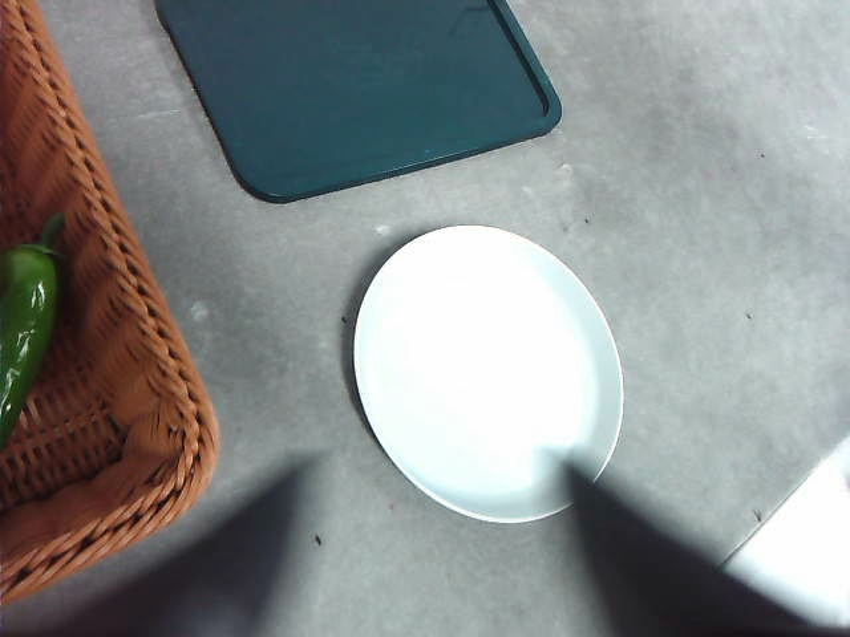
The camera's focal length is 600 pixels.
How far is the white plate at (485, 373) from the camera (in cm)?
38.1
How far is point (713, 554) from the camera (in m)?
0.414
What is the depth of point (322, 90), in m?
0.408
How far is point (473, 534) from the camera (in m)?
0.350
